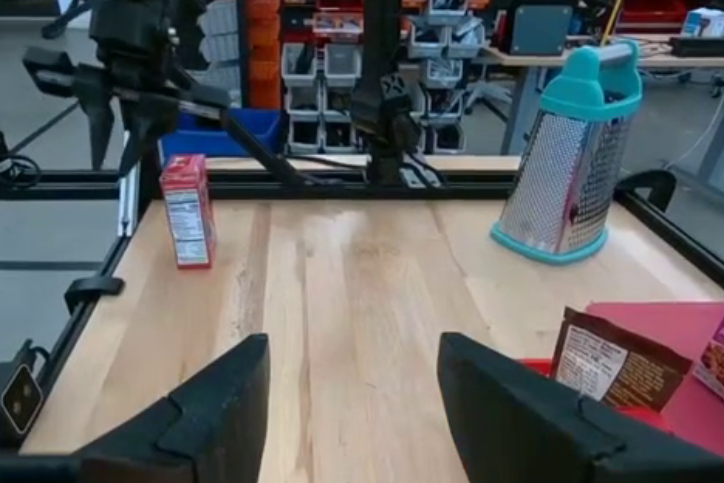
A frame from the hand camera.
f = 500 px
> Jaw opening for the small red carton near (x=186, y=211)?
0.049 m
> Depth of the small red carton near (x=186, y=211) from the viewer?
0.563 m
